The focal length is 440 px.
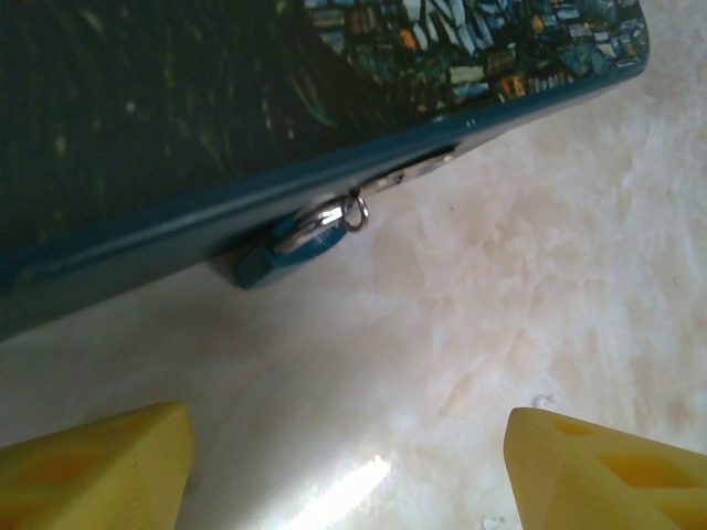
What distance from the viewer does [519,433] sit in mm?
88

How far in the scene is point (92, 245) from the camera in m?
0.036

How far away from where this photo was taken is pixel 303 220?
0.286 ft

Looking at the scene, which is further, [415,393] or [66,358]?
[415,393]

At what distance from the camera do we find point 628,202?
24.6cm

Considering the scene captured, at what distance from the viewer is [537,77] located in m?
0.076

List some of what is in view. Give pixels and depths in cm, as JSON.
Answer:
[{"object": "small blue padlock", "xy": [267, 262], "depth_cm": 9.9}, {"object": "blue swirl-painted tin", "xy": [200, 123], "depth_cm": 4.2}]

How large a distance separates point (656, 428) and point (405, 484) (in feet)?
0.538

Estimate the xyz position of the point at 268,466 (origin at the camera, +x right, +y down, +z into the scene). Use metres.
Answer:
(-0.020, 0.052, 0.114)

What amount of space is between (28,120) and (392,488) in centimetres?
13.2

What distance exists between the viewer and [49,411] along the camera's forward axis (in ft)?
0.301

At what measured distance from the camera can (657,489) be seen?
0.198 feet

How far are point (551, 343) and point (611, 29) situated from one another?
128 millimetres

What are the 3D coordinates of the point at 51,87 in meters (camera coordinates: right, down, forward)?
(-0.024, -0.015, 0.035)

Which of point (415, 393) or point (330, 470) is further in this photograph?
point (415, 393)

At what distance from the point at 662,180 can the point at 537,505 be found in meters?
0.276

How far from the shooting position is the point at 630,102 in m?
0.270
